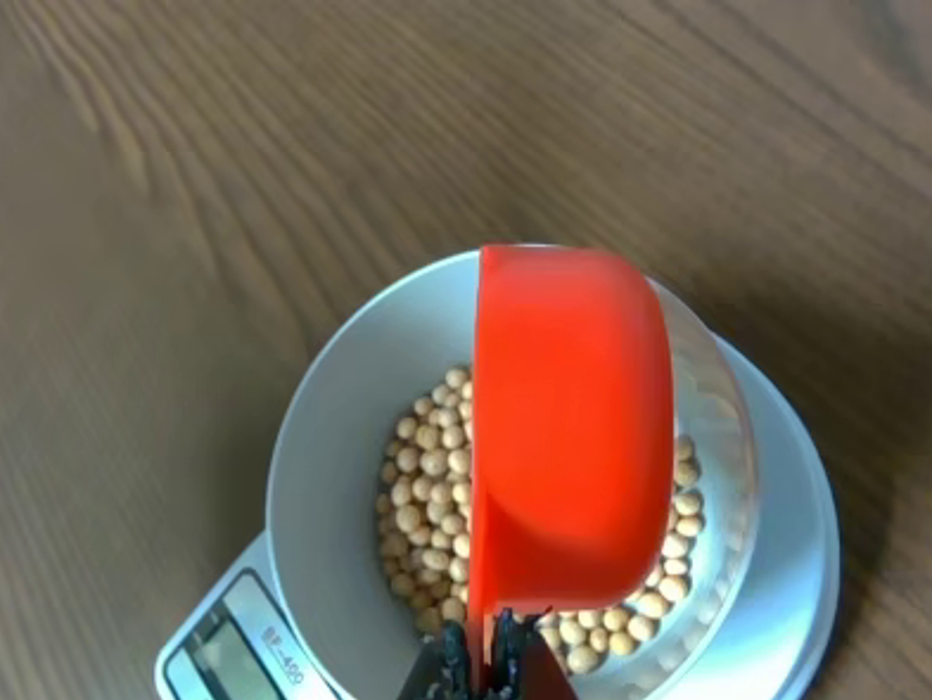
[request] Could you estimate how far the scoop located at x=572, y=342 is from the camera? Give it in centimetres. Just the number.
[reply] 9.9
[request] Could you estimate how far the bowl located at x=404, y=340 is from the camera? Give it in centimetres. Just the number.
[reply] 21.3
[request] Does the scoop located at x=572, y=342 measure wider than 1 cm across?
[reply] Yes
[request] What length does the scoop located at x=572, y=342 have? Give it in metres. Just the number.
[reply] 0.050
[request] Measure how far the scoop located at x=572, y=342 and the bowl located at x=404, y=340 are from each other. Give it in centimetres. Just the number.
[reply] 11.8
